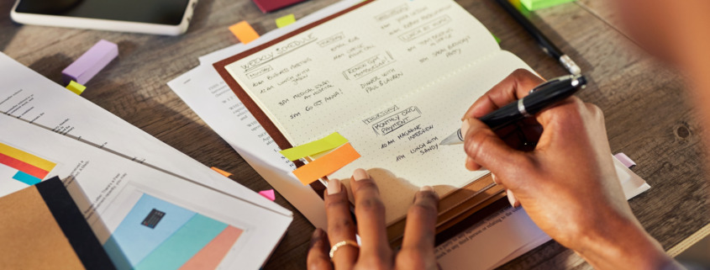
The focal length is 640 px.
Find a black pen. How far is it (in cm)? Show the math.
Position in the image: (528, 103)
Edge pixels: (441, 144), (584, 78)
Size in pixels = sqrt((584 - 441)^2 + (144 - 78)^2) = 157 px
Actual size ≈ 10.5 cm
Depth = focal length * actual size / size in pixels = 640 * 10.5 / 157 = 42.8 cm
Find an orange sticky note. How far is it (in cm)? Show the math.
Position in the image: (326, 164)
Edge pixels: (297, 177), (355, 150)
Size in pixels = sqrt((355 - 297)^2 + (177 - 150)^2) = 64 px
Actual size ≈ 4.7 cm
Depth = focal length * actual size / size in pixels = 640 * 4.7 / 64 = 47.0 cm
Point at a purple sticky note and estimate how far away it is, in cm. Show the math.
Position in the image: (90, 62)
Edge pixels: (64, 82), (115, 45)
Size in pixels = sqrt((115 - 64)^2 + (82 - 45)^2) = 63 px
Actual size ≈ 5.6 cm
Depth = focal length * actual size / size in pixels = 640 * 5.6 / 63 = 56.9 cm
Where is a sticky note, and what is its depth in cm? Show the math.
Position in the image: (314, 146)
Edge pixels: (283, 156), (346, 139)
Size in pixels = sqrt((346 - 283)^2 + (156 - 139)^2) = 65 px
Actual size ≈ 4.9 cm
Depth = focal length * actual size / size in pixels = 640 * 4.9 / 65 = 48.2 cm
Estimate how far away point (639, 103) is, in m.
0.53
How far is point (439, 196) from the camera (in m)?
0.45
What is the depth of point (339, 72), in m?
0.54
